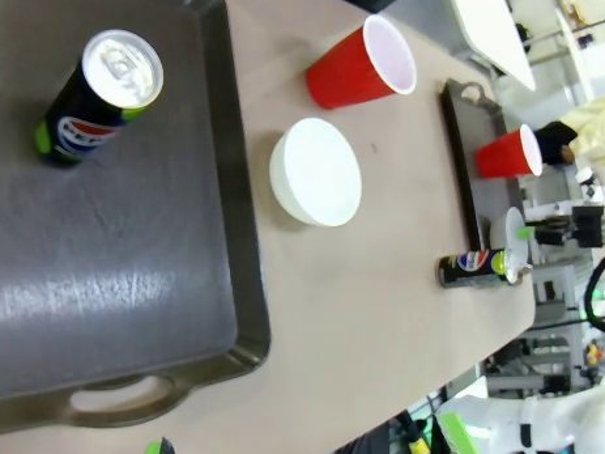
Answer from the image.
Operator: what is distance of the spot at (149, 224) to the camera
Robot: 384 mm
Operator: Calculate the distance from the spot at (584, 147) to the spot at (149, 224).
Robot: 2019 mm
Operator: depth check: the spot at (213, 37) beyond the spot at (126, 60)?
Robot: yes
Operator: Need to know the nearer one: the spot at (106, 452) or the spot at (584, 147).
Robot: the spot at (106, 452)
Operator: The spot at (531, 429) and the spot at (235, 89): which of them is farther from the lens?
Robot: the spot at (531, 429)
